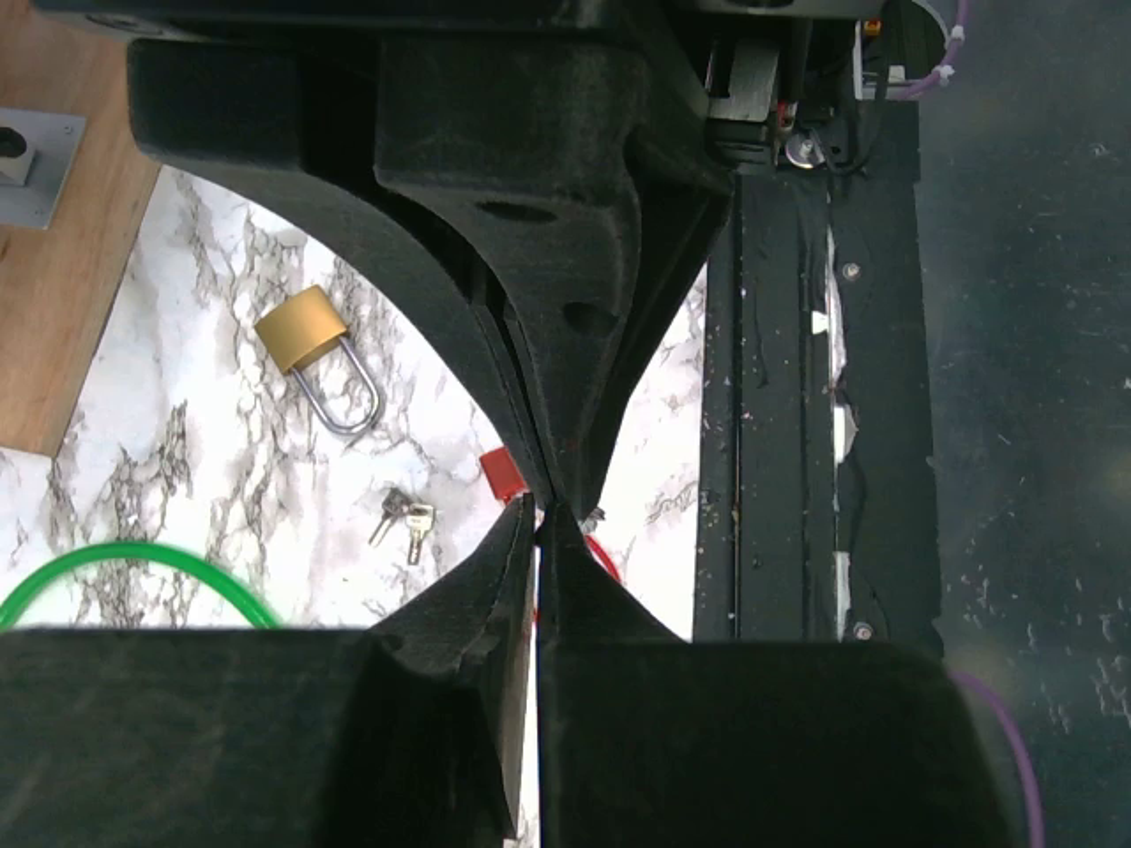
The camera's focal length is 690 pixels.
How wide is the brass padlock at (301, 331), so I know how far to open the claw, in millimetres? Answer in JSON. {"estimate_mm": 46}
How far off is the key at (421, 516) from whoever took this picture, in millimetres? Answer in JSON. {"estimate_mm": 467}
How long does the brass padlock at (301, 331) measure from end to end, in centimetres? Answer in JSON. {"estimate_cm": 11.2}
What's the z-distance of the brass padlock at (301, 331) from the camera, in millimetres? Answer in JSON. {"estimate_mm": 493}
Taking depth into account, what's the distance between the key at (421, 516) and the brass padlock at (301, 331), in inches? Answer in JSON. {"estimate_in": 6.3}
